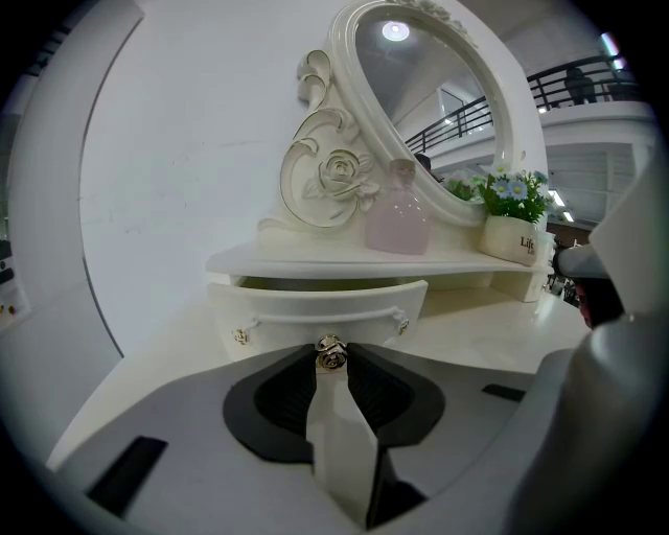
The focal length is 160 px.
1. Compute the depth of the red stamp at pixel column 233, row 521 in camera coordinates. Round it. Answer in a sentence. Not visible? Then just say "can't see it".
can't see it
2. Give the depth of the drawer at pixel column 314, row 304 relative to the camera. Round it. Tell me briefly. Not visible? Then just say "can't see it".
Maybe 10 centimeters.
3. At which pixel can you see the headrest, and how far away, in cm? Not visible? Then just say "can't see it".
can't see it
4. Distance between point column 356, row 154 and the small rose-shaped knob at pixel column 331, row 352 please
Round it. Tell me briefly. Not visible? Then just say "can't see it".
24 centimeters or so.
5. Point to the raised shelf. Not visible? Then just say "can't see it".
column 314, row 258
